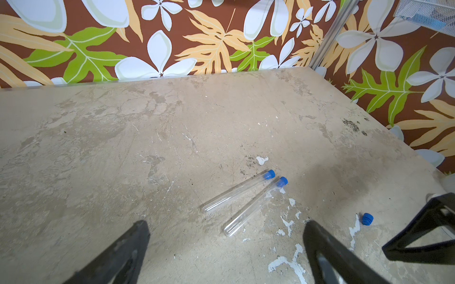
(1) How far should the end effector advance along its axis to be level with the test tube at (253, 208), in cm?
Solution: 14.2 cm
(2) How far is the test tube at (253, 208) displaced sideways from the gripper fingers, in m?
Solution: 0.049 m right
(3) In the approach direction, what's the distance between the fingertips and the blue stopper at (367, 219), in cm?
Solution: 15.2 cm
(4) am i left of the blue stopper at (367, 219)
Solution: yes
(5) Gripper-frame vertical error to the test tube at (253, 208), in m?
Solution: 0.145 m down
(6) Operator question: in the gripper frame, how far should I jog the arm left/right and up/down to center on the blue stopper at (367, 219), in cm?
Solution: 27.8 cm right / 18.5 cm down
